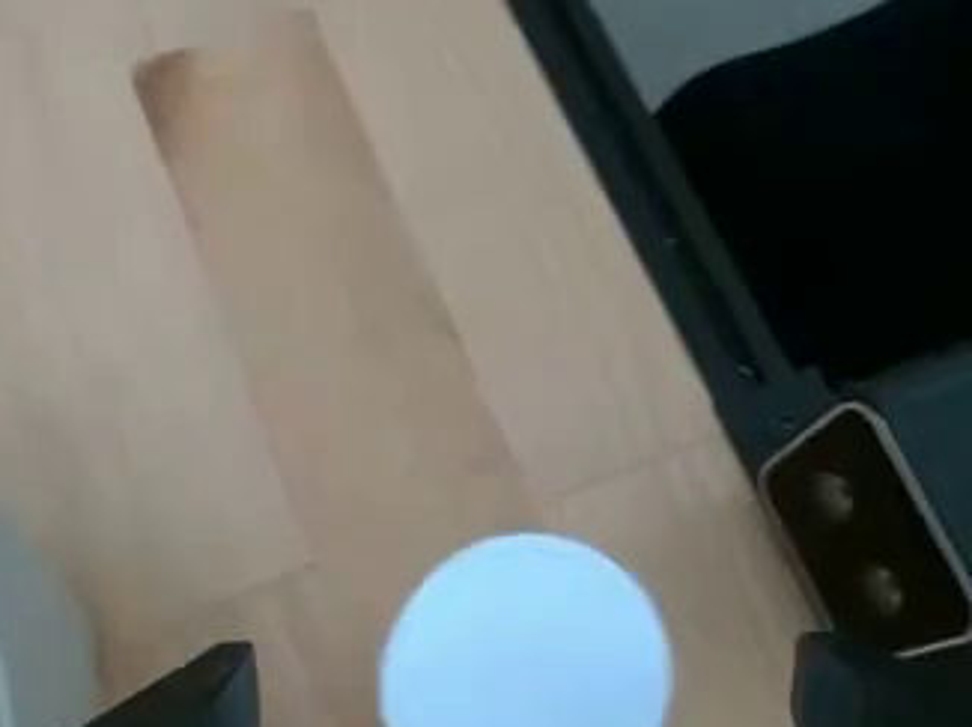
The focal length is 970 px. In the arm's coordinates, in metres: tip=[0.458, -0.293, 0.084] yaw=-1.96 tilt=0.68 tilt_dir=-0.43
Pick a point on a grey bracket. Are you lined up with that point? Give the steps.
Grey bracket: at (901, 519)
Spot straight below the gripper: (517, 671)
Gap right in the picture ~ 0.062 m
Gap up in the picture ~ 0.026 m
Picture right, in the arm's axes = (cos(yaw), sin(yaw)) = (cos(-1.96), sin(-1.96)) = (-0.379, -0.925)
Picture up, in the arm's axes = (-sin(yaw), cos(yaw)) = (0.925, -0.379)
Move = gap right * picture right + gap up * picture up = 0.062 * (-0.379, -0.925) + 0.026 * (0.925, -0.379) = (0.001, -0.067) m
Goal = tip + move = (0.458, -0.293) + (0.001, -0.067) = (0.459, -0.360) m
Length of the move = sqrt(0.001**2 + (-0.067)**2) = 0.067 m
Lined up (within 0.02 m)? 0.067 >= 0.02, so no
